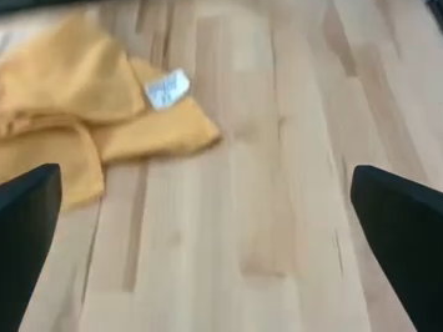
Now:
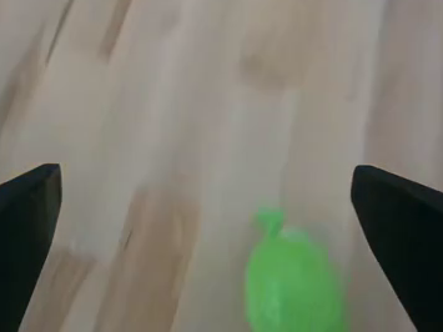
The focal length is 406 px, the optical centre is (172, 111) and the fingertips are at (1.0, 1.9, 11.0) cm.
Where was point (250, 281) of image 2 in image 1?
out of view
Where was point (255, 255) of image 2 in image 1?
out of view
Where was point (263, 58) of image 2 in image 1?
[261, 254]
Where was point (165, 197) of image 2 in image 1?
out of view
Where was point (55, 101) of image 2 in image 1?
out of view
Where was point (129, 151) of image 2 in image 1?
out of view
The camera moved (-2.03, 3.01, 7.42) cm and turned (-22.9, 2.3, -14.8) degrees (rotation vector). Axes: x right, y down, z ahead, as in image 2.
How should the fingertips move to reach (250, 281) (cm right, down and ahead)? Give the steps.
Same point in image 1: out of view, so can't triangulate
Estimated depth: about 20.7 cm
Right of the camera = (x - centre x) * depth / focal length = (250 - 172) * 20.7 / 406 = 4.0 cm
Down from the camera = (y - centre y) * depth / focal length = (281 - 111) * 20.7 / 406 = 8.7 cm
Offset = (right, down, depth) - fingertips = (4.0, 8.7, 20.7) - (1.0, 1.9, 11.0) = (3.0, 6.8, 9.7) cm
Between the fingers? no
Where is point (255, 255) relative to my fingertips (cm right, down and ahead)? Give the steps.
Same point in image 1: out of view, so can't triangulate
Estimated depth: about 22.4 cm
Right of the camera = (x - centre x) * depth / focal length = (255 - 172) * 22.4 / 406 = 4.6 cm
Down from the camera = (y - centre y) * depth / focal length = (255 - 111) * 22.4 / 406 = 7.9 cm
Offset = (right, down, depth) - fingertips = (4.6, 7.9, 22.4) - (1.0, 1.9, 11.0) = (3.6, 6.0, 11.4) cm
Between the fingers? no
